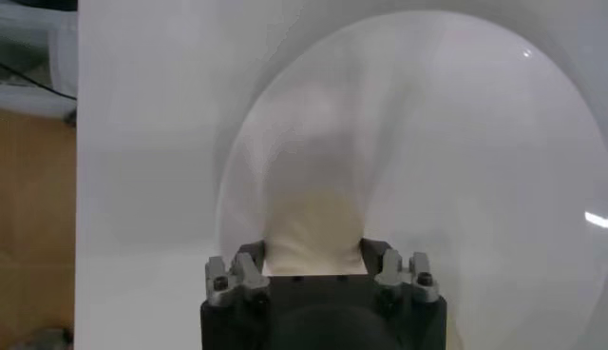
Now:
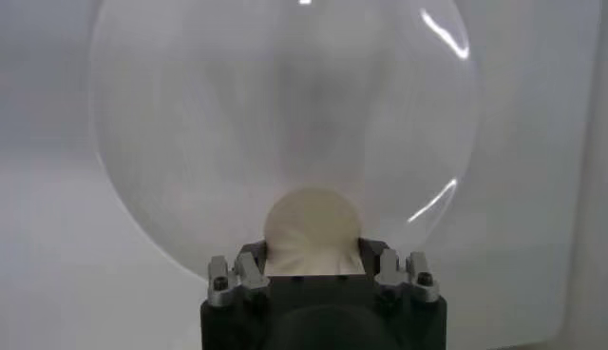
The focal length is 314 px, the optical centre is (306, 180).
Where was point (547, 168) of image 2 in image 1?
out of view
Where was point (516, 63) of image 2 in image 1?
out of view
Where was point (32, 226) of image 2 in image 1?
[146, 331]
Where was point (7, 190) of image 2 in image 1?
[128, 295]
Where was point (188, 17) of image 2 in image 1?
[309, 131]
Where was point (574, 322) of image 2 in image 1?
out of view
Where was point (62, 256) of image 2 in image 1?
out of view
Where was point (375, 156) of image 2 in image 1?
[488, 267]
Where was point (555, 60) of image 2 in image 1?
out of view
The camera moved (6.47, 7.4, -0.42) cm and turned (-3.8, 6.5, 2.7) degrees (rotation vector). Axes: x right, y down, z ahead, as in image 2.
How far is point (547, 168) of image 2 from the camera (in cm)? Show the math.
Same point in image 1: out of view, so can't triangulate
Depth by eye ≈ 34.9 cm
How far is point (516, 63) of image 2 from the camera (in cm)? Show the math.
Same point in image 1: out of view, so can't triangulate
Depth by eye ≈ 32.3 cm
